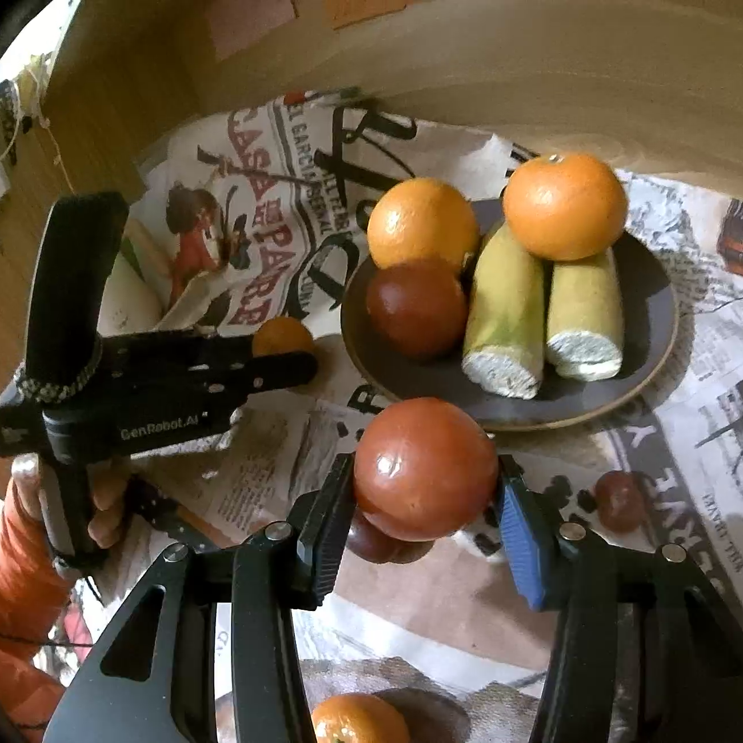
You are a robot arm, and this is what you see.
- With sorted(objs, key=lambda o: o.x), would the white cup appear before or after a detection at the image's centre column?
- before
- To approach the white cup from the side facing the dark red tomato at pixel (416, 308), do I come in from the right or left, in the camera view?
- right
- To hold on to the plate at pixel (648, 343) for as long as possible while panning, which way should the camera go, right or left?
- right
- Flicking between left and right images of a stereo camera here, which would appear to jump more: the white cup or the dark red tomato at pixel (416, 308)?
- the dark red tomato
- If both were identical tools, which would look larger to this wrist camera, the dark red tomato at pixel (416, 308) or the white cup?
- the dark red tomato
